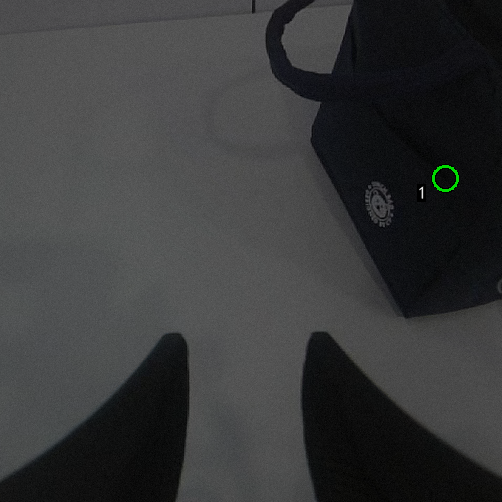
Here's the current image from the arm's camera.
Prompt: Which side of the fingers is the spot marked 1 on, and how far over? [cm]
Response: right by 12.9

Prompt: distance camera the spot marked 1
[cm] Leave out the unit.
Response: 32.7

